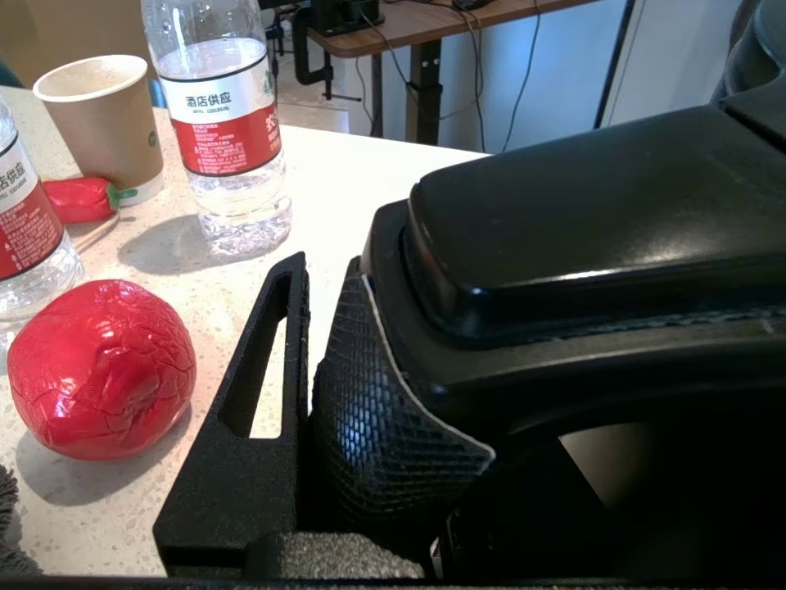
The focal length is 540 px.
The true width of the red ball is 7.7 centimeters.
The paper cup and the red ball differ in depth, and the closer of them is the red ball.
